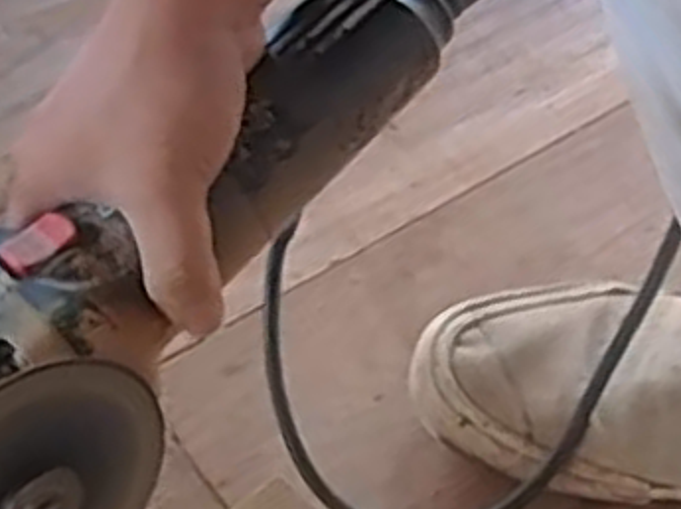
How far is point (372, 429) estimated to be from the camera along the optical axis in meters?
0.58

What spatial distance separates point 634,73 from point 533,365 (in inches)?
7.03

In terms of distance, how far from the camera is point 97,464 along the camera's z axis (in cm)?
40.7

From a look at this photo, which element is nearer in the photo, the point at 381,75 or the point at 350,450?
the point at 381,75

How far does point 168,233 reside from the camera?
407 mm

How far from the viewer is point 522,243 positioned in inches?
25.71

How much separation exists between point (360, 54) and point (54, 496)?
0.19 meters

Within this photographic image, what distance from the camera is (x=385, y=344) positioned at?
60.7 cm

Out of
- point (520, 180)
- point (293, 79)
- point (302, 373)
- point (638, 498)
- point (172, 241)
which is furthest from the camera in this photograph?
point (520, 180)

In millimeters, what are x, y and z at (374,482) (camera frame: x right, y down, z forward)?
(15, 103, 559)

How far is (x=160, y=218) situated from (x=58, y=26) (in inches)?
14.90

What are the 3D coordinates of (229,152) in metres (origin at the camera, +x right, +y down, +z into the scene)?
(-0.039, -0.036, 0.429)

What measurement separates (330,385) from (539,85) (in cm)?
24.7

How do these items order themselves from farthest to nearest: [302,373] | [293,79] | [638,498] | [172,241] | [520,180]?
1. [520,180]
2. [302,373]
3. [638,498]
4. [293,79]
5. [172,241]

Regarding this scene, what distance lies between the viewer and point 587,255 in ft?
2.13

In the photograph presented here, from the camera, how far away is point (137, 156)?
16.09 inches

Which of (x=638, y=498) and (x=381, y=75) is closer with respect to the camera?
(x=381, y=75)

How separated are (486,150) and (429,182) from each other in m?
0.04

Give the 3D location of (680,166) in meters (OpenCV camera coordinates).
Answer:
(0.116, -0.030, 0.423)

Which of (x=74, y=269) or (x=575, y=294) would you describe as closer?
(x=74, y=269)

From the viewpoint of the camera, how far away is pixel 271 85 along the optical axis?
45.5 centimetres

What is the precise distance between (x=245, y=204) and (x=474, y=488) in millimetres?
193

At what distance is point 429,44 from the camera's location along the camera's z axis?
473mm
